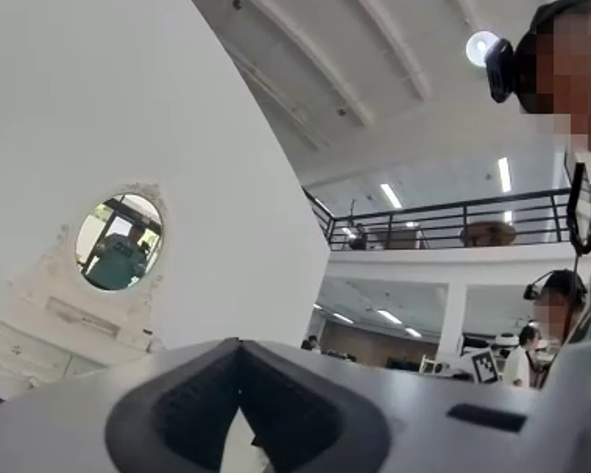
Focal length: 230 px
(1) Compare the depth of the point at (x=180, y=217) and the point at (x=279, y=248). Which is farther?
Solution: the point at (x=279, y=248)
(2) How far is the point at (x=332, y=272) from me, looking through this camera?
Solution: 4.5 metres
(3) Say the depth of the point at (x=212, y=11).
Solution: 3.6 metres
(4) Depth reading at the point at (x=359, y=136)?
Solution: 5.9 metres
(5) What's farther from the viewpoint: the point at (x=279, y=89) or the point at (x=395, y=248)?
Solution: the point at (x=279, y=89)
